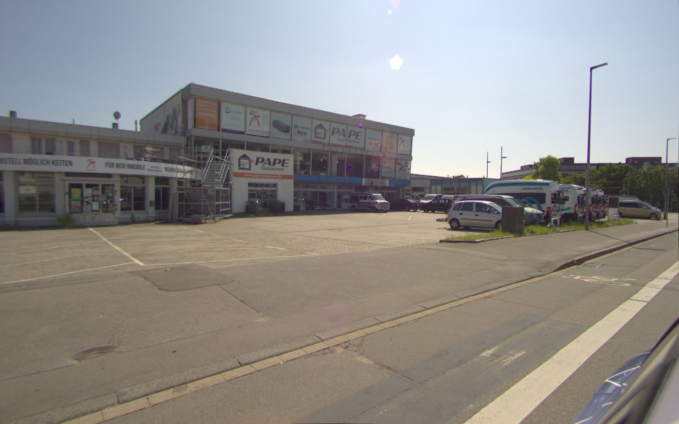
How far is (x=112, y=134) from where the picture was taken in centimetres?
2736

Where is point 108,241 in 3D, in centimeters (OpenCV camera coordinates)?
(-916, 131, 1421)

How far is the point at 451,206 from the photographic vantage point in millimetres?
20177

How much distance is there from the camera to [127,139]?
92.0 feet

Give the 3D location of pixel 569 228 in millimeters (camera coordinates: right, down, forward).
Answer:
(12753, 1067, 19067)

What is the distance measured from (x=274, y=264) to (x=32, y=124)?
86.5 feet

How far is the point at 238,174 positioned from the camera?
1240 inches

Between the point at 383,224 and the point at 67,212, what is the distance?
726 inches

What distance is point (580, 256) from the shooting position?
10.4 meters

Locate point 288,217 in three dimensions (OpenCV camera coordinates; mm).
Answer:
(-4110, 771, 30669)

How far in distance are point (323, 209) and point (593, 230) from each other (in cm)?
2698

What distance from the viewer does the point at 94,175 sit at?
21203mm

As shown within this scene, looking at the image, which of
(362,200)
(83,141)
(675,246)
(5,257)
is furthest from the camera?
(362,200)

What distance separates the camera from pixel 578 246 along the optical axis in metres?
12.4

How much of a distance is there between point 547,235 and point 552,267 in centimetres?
772

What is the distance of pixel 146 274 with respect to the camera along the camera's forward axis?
7.57 m

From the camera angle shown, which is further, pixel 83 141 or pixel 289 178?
pixel 289 178

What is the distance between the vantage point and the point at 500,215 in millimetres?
18149

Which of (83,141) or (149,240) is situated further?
(83,141)

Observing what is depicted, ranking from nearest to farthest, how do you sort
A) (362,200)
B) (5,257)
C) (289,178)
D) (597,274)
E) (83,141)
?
1. (597,274)
2. (5,257)
3. (83,141)
4. (289,178)
5. (362,200)

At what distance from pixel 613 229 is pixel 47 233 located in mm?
31285

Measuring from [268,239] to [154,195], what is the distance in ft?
43.4

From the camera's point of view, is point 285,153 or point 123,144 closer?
point 123,144
